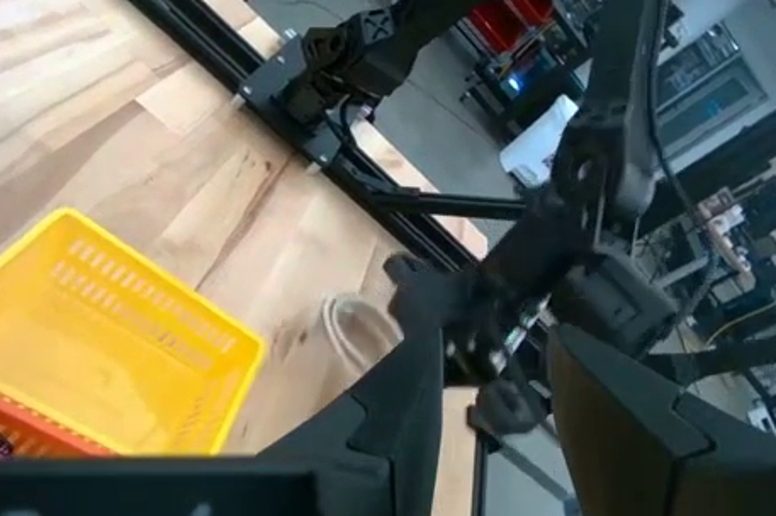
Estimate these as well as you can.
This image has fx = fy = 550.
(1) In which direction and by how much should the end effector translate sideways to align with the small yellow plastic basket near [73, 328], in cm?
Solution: left by 25.1
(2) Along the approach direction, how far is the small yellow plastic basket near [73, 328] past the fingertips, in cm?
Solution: 21.4
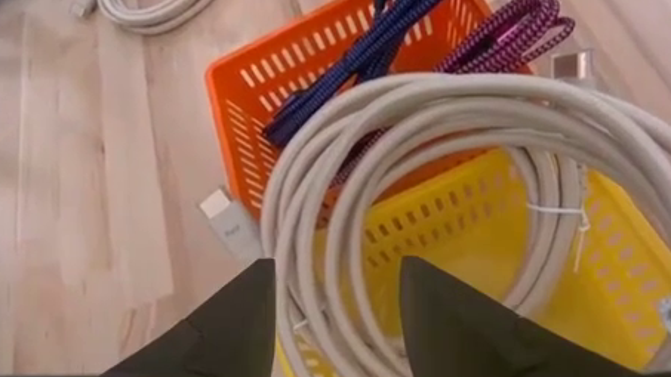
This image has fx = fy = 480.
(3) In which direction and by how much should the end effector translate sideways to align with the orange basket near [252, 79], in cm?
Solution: left by 3.8
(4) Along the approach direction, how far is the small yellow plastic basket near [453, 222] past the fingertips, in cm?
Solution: 12.0
